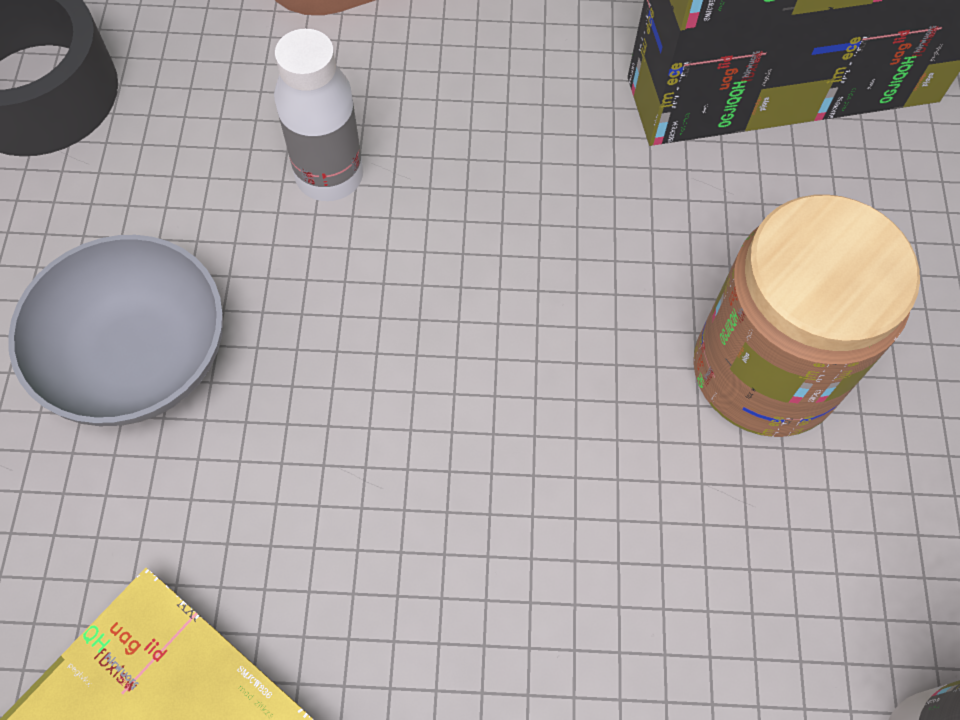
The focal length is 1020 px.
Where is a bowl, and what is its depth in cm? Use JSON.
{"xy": [116, 330], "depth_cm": 57.4}
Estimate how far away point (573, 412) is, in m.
0.562
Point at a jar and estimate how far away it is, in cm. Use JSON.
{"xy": [805, 314], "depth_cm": 45.3}
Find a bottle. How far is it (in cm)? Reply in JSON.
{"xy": [317, 116], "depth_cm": 54.7}
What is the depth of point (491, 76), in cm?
65.9
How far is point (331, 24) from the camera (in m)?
0.675
